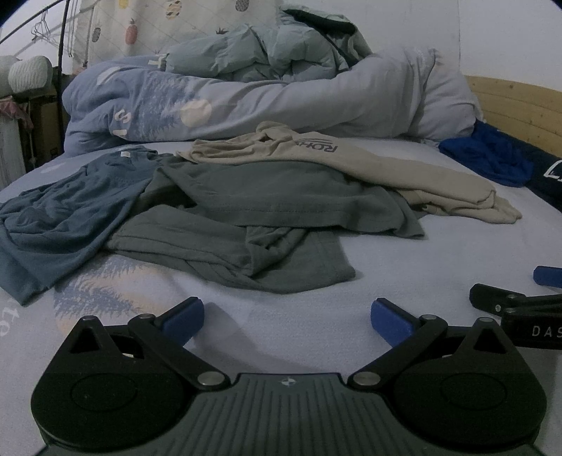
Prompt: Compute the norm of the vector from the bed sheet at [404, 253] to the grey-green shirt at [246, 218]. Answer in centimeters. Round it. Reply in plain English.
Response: Taking depth into account, the bed sheet at [404, 253] and the grey-green shirt at [246, 218] are 14 centimeters apart.

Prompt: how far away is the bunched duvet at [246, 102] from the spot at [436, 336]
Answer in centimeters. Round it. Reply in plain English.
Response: The distance from the spot at [436, 336] to the bunched duvet at [246, 102] is 62 centimeters.

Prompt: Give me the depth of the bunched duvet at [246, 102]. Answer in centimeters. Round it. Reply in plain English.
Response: The z-distance from the camera to the bunched duvet at [246, 102] is 56 centimeters.

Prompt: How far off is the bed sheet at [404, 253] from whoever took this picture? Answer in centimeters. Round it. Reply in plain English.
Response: The bed sheet at [404, 253] appears at a camera distance of 21 centimeters.

